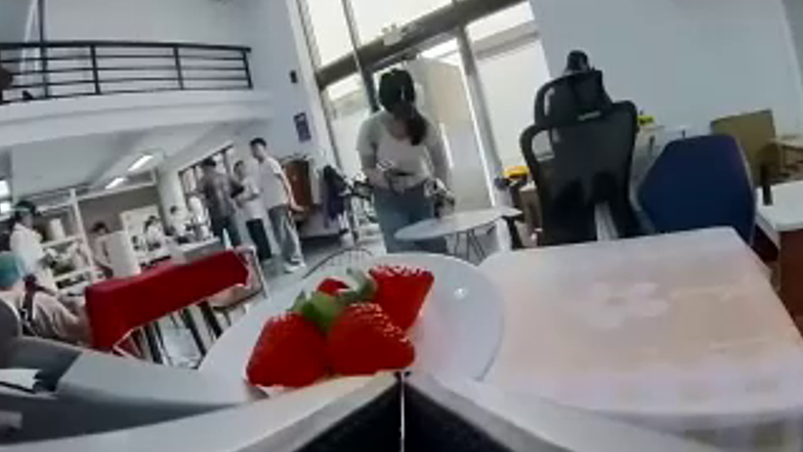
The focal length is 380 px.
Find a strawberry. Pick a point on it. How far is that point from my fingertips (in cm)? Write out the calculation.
Where the fingertips would meet: pixel (377, 363), depth ≈ 10.7 cm
Strawberry: pixel (362, 345), depth ≈ 12.8 cm
Ahead = object depth - fingertip depth = 12.8 - 10.7 = 2.1 cm
Right of the fingertips ≈ -0.7 cm
Down from the fingertips ≈ 0.4 cm
Total distance = √(ahead² + right² + down²) = √(2.1² + (-0.7)² + 0.4²) = 2.2 cm
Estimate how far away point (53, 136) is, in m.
3.787
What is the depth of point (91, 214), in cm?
556.4
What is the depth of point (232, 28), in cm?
594.9
